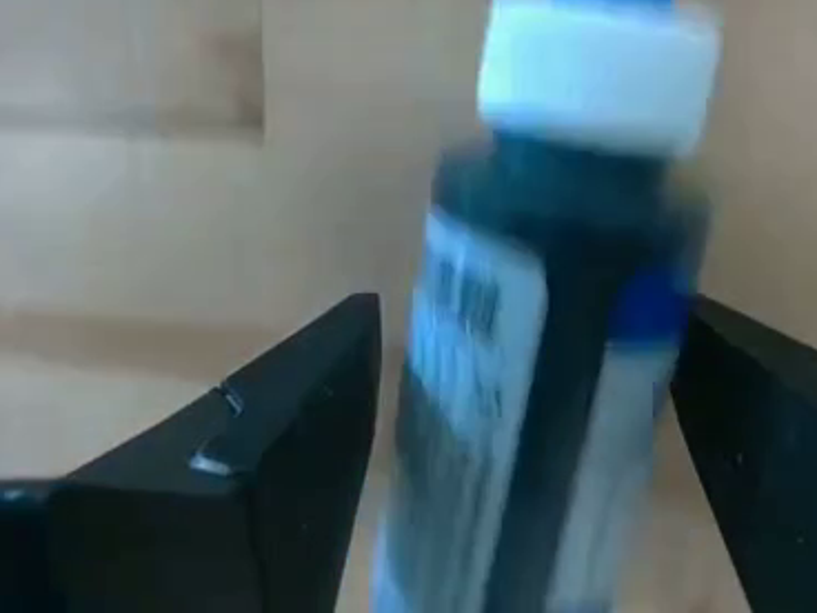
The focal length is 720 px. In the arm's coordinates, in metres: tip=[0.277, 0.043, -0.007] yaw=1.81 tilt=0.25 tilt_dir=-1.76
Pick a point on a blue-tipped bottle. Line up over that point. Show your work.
Blue-tipped bottle: at (567, 225)
Where the gripper would land: (541, 333)
Offset right in the image ≈ 0.006 m
Offset up in the image ≈ 0.024 m
Image right, in the arm's axes = (cos(yaw), sin(yaw)) = (cos(1.81), sin(1.81)) = (-0.237, 0.972)
Image up, in the arm's axes = (-sin(yaw), cos(yaw)) = (-0.972, -0.237)
Move = offset right × image right + offset up × image up = 0.006 × (-0.237, 0.972) + 0.024 × (-0.972, -0.237) = (-0.025, 0.000) m
Target = tip + move = (0.277, 0.043) + (-0.025, 0.000) = (0.252, 0.043) m
Distance to move = √((-0.025)² + 0.000²) = 0.025 m
Lined up before moving (within 0.02 m)? 0.025 ≥ 0.02, so no
